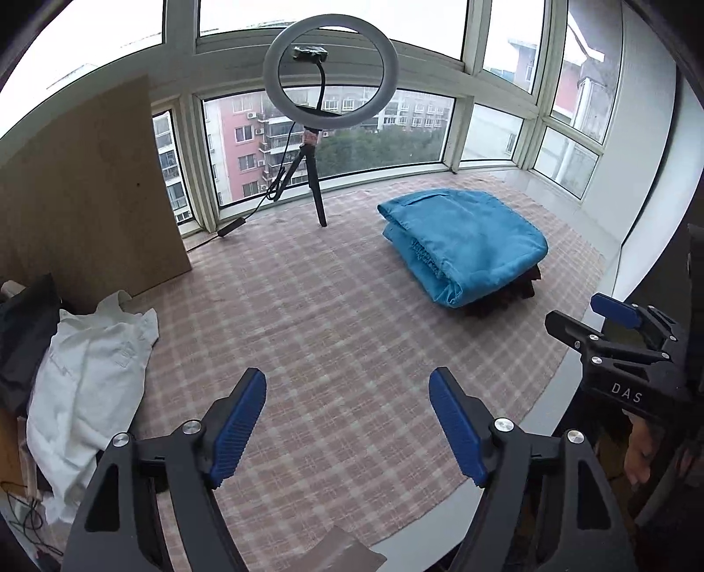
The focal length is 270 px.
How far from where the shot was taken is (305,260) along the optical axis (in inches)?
20.78

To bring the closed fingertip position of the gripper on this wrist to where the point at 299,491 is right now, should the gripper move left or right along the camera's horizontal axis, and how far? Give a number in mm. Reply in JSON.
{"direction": "left", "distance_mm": 59}

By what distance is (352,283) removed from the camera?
19.58 inches

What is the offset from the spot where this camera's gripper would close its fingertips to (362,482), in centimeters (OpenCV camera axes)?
(1.8, 19.2, 14.2)

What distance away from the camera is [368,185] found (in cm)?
77.9

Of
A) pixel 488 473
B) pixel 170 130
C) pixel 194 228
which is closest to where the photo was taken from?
pixel 488 473

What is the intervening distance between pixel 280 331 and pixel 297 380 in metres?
0.088

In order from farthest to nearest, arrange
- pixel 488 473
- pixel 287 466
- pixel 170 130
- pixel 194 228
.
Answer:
pixel 194 228 → pixel 170 130 → pixel 287 466 → pixel 488 473

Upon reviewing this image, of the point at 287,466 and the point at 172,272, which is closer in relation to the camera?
the point at 287,466

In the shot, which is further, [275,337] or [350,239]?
[350,239]

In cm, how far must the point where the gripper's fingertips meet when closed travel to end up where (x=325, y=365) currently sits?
26.2

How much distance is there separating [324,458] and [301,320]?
216 millimetres

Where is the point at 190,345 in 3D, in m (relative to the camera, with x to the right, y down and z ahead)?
(-0.252, 0.079, 0.375)

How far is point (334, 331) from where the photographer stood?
0.423 m

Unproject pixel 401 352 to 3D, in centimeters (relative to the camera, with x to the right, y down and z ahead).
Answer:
(8.3, 8.8, 40.8)

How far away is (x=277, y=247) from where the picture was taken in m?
0.551

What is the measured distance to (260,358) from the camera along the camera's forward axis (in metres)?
0.377

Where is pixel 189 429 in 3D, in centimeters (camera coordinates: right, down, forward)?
(-4.9, 4.1, 6.5)

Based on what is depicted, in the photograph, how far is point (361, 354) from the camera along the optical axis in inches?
15.71

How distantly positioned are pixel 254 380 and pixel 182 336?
0.371 meters

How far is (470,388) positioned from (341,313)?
243 mm

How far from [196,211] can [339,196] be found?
383 mm

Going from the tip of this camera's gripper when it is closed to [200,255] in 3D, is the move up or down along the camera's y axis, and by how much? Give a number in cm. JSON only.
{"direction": "up", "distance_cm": 12.1}

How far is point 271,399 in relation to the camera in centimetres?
33.8

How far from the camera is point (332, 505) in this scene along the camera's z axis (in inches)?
9.85

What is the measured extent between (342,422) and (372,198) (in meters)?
0.595
